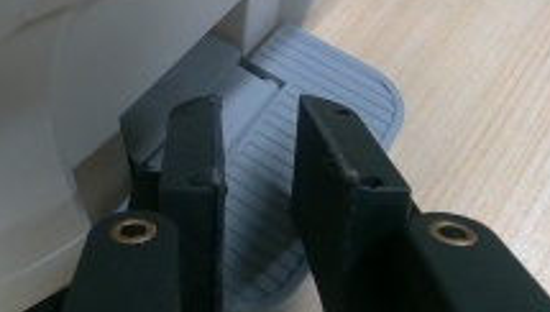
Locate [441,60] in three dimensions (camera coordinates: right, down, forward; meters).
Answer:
(0.044, -0.026, 0.153)

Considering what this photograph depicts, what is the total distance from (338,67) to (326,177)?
0.045 meters

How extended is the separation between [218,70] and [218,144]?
3.3cm

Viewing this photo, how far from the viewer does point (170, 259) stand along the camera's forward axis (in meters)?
0.065

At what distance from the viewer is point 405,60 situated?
15.3 cm

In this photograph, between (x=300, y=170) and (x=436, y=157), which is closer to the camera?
(x=300, y=170)

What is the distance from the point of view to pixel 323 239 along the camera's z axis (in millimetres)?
84

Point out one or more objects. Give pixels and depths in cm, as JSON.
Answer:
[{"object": "ribbed grey plastic pedal", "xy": [262, 177], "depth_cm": 10.2}]

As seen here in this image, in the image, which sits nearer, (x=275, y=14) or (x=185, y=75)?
(x=185, y=75)

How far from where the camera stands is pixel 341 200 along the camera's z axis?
7.7 cm

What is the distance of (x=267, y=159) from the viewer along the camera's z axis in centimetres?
10.4

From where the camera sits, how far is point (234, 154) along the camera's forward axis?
0.338ft

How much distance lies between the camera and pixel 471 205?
131 millimetres

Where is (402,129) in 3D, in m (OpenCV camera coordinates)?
(0.031, -0.007, 0.140)

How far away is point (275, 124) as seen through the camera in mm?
110

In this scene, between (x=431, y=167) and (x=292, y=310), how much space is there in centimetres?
5.4

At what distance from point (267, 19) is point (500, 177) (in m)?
0.065

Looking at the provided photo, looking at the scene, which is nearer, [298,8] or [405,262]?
[405,262]
